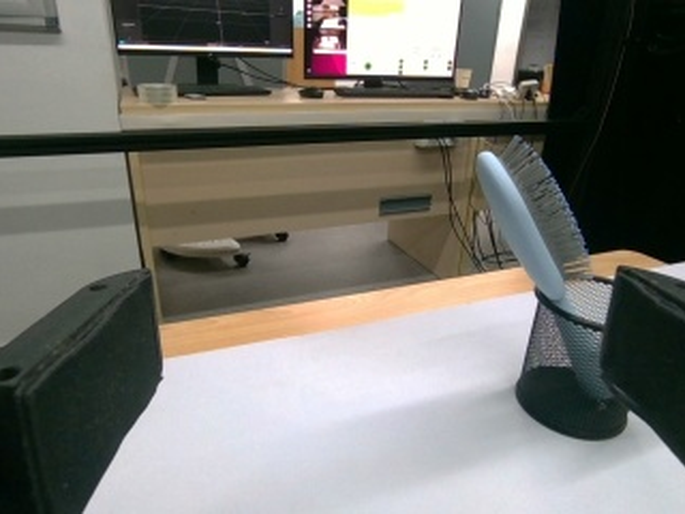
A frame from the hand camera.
<question>Can you tell how far the wooden desk seen at (305, 183) is from the camera? A rough figure will do.</question>
<answer>Approx. 1.5 m.</answer>
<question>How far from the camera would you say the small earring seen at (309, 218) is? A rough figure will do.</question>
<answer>No small earring in this image.</answer>
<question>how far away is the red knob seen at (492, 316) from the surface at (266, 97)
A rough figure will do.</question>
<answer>Not in view.</answer>
